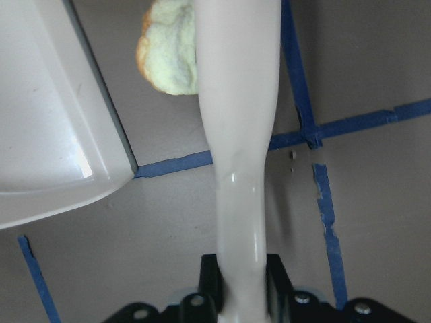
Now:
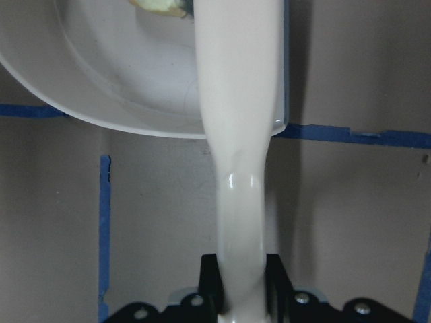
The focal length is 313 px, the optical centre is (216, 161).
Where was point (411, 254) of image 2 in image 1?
[313, 237]
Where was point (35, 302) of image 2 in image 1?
out of view
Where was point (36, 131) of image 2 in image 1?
out of view
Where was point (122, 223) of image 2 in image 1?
[61, 282]
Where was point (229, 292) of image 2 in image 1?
moved
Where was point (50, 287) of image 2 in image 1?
out of view
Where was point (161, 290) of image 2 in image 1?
out of view
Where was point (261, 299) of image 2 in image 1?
moved
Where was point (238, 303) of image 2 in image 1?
moved
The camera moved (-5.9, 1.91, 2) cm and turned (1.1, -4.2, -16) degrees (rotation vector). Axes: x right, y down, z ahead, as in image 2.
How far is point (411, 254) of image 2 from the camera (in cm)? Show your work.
In image 1: (313, 237)
Lens distortion: small
With the camera's turn undone = (313, 237) rotated by (-1.1, 4.2, 16) degrees = (313, 273)
Parallax in x = 313 - 411 = -98 px
Pixels from centre = 313 - 216 = 97 px
Depth = (focal length × move right - pixels from centre × move ahead) / parallax = (313 × (-5.9) - 97 × 2) / (-98) = (-1846.7 - 194) / (-98) = -2040.7 / (-98) = 20.8 cm
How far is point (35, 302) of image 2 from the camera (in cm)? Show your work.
In image 1: out of view, so can't triangulate
Estimated depth ≈ 27.6 cm
